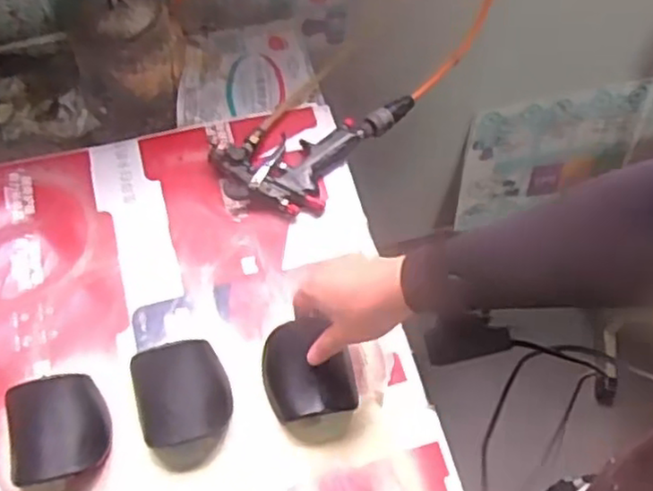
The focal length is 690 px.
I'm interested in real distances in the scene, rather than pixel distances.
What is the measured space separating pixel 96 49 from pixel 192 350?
346mm

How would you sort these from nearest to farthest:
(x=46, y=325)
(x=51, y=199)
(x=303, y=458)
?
(x=303, y=458)
(x=46, y=325)
(x=51, y=199)

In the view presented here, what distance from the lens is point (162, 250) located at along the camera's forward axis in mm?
759

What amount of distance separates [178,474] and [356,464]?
0.164m

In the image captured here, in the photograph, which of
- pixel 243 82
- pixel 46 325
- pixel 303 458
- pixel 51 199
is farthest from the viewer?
pixel 243 82

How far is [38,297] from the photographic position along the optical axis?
0.739m

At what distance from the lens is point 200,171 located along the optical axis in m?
0.815

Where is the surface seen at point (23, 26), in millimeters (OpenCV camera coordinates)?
(-371, -270, 878)

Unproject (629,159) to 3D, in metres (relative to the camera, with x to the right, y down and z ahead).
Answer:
(0.683, -0.195, 1.501)

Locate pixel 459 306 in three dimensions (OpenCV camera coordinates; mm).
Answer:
(103, 48, 524)

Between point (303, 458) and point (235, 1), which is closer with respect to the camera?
point (303, 458)

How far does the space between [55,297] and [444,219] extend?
0.936 m

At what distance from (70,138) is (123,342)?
0.923ft

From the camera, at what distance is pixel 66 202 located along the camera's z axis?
79.7 centimetres

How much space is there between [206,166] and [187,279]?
152 mm

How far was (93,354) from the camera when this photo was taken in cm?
70.7

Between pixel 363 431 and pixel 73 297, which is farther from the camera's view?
pixel 73 297

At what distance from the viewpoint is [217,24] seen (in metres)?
0.941

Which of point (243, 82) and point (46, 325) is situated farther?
point (243, 82)

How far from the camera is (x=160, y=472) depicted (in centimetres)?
64.2

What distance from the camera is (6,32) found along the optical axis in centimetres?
88.1

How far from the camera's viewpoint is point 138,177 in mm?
806

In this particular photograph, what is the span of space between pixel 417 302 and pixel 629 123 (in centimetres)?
110.4
